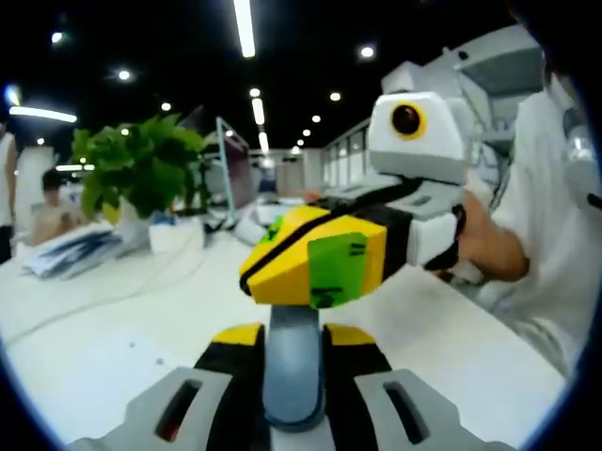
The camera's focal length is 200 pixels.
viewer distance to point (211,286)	197 millimeters
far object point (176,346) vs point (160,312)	point (160,312)
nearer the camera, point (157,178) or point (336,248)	point (336,248)
